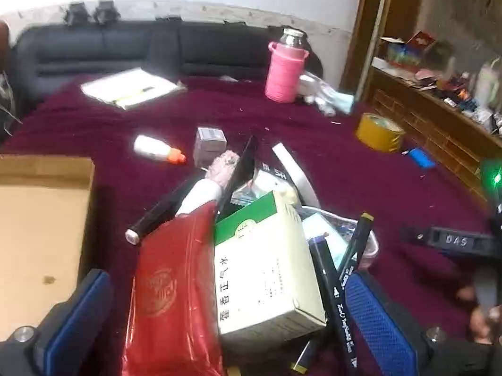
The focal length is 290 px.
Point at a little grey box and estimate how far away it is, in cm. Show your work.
Position in the image: (210, 140)
Opposite edges: (193, 146), (226, 150)
Span in pixels = sqrt((226 - 193)**2 + (150 - 146)**2) = 33 px
Actual span ~ 4.3 cm
Depth = focal length * actual span / span in pixels = 290 * 4.3 / 33 = 37.8 cm
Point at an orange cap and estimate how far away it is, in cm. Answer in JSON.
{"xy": [176, 156], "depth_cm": 38.8}
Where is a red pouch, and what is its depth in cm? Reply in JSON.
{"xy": [174, 319], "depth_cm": 15.9}
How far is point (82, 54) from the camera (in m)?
1.24
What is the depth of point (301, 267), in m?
0.18
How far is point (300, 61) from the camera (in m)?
0.63
